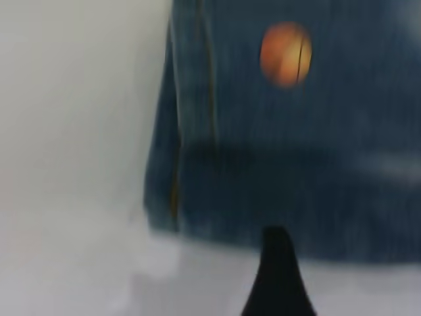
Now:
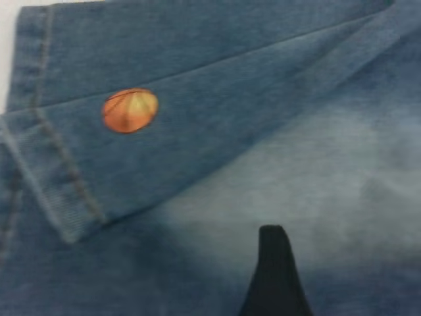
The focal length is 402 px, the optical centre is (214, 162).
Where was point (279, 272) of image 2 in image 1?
on the gripper
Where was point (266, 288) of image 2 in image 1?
on the gripper
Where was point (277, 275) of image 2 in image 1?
on the gripper
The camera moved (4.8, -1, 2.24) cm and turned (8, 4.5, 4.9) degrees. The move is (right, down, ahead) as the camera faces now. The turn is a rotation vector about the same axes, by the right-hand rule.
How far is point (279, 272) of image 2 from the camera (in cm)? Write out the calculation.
In image 1: it moves with the camera, so can't triangulate
Depth ≈ 9.8 cm
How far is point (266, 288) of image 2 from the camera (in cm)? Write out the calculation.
In image 1: it moves with the camera, so can't triangulate
Depth ≈ 9.1 cm
